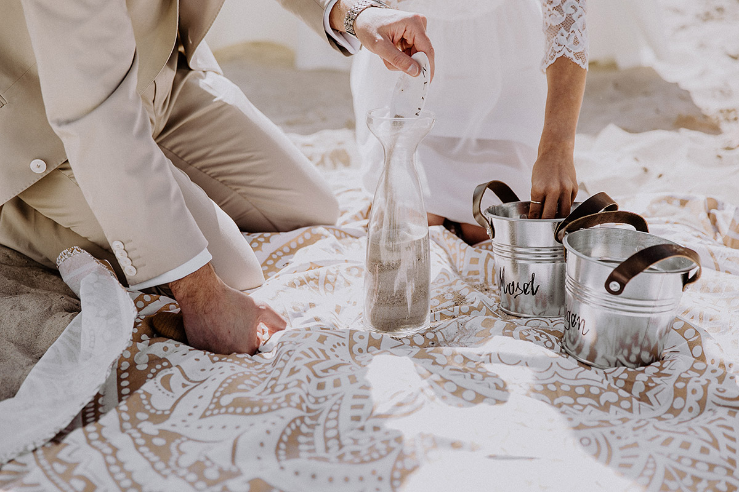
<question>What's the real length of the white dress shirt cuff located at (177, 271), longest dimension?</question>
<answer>Approximately 10.4cm.</answer>
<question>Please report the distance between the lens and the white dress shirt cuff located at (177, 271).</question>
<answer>Approximately 107.9cm.</answer>
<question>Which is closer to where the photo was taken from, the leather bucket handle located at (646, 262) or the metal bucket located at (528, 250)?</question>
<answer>The leather bucket handle.</answer>
